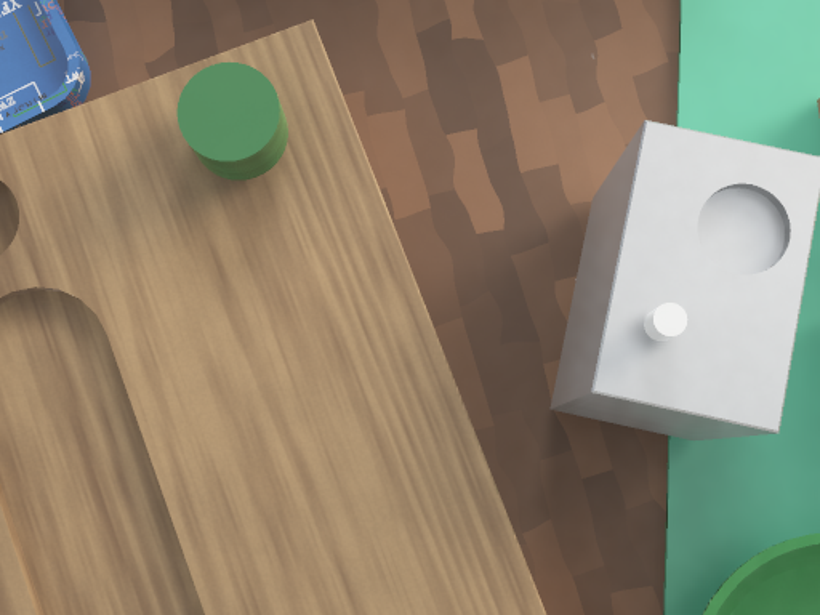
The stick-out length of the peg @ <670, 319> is 1 cm.
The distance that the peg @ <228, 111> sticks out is 2 cm.
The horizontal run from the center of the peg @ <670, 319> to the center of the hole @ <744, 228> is 3 cm.
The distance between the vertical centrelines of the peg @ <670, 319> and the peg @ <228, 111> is 11 cm.
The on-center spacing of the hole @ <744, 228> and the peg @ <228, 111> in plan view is 12 cm.
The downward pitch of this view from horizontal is 82°.
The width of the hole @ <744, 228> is 2 cm.
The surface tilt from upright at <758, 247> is 90°.
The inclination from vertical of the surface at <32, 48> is 90°.
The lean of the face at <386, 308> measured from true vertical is 90°.
